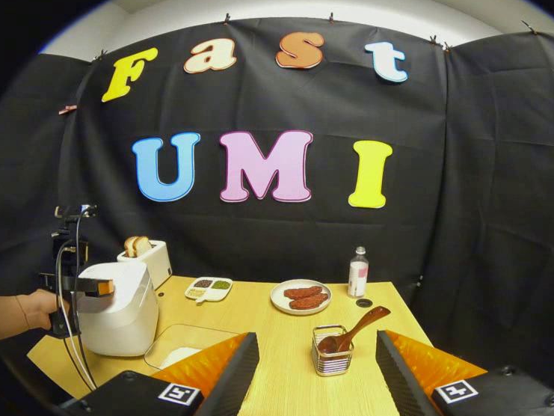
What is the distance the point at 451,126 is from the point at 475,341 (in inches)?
42.66

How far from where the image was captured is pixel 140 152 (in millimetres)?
914

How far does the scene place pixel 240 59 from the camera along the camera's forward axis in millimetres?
829

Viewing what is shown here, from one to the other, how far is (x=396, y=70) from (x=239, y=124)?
2.446ft

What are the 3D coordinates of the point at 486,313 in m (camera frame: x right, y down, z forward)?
(0.774, 0.441, 0.553)

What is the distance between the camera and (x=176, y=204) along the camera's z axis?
0.957m

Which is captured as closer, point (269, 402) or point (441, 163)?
point (269, 402)

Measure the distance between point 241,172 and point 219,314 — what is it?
0.584m

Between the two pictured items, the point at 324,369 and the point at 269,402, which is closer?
the point at 269,402

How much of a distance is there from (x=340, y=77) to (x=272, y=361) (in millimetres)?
1121

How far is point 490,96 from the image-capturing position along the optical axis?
57.9cm

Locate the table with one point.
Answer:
[300, 410]

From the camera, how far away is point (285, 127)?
87.7 cm

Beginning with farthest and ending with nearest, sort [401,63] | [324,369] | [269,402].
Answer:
[401,63]
[324,369]
[269,402]

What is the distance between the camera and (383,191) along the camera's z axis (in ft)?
2.936

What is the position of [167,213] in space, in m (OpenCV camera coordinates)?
(-0.482, 0.018, 0.966)

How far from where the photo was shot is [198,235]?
975mm

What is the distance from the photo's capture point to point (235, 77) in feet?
2.789
